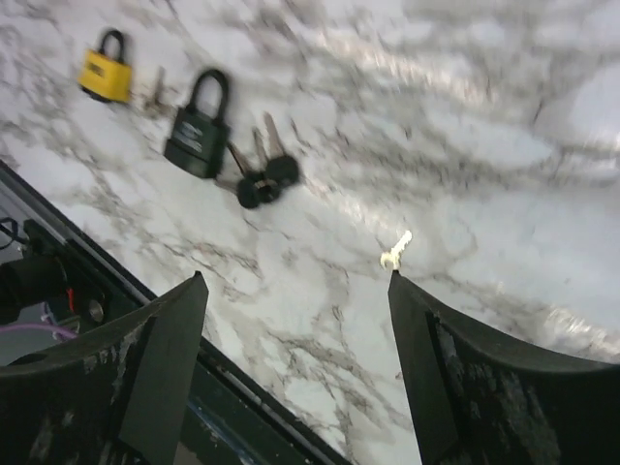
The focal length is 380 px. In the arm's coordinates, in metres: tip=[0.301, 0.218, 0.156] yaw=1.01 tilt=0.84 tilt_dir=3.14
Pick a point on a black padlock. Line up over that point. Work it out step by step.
Black padlock: pixel (199, 138)
Spot straight below the gripper: (406, 229)
Gap right in the picture ≈ -0.170 m
Gap up in the picture ≈ 0.068 m
Picture right, in the arm's axes = (cos(yaw), sin(yaw)) = (cos(1.01), sin(1.01)) = (0.532, 0.847)
Picture up, in the arm's axes = (-sin(yaw), cos(yaw)) = (-0.847, 0.532)
Move = gap right · picture right + gap up · picture up = -0.170 · (0.532, 0.847) + 0.068 · (-0.847, 0.532) = (-0.148, -0.108) m
New position = tip + move = (0.301, 0.218) + (-0.148, -0.108) = (0.153, 0.110) m
Length of the move = √((-0.148)² + (-0.108)²) = 0.183 m
Lined up already (within 0.02 m)? 0.183 ≥ 0.02, so no
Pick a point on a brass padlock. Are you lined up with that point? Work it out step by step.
Brass padlock: pixel (107, 77)
Spot straight below the gripper: (406, 229)
Gap right in the picture ≈ -0.288 m
Gap up in the picture ≈ 0.131 m
Picture right, in the arm's axes = (cos(yaw), sin(yaw)) = (cos(1.01), sin(1.01)) = (0.532, 0.847)
Picture up, in the arm's axes = (-sin(yaw), cos(yaw)) = (-0.847, 0.532)
Move = gap right · picture right + gap up · picture up = -0.288 · (0.532, 0.847) + 0.131 · (-0.847, 0.532) = (-0.264, -0.174) m
New position = tip + move = (0.301, 0.218) + (-0.264, -0.174) = (0.037, 0.044) m
Length of the move = √((-0.264)² + (-0.174)²) = 0.316 m
Lined up (within 0.02 m)? 0.316 ≥ 0.02, so no
